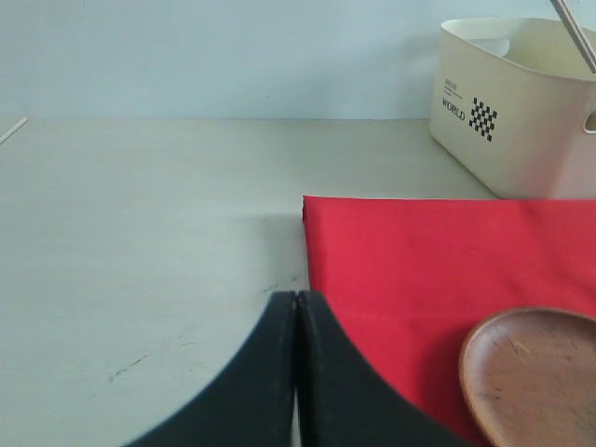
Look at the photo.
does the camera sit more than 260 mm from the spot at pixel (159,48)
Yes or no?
yes
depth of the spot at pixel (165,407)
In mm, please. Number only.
288
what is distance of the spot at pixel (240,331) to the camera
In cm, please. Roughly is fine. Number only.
34
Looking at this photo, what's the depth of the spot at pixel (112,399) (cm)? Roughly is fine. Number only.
29
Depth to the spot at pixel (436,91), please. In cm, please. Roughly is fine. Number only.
58
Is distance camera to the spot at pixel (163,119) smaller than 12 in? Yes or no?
no
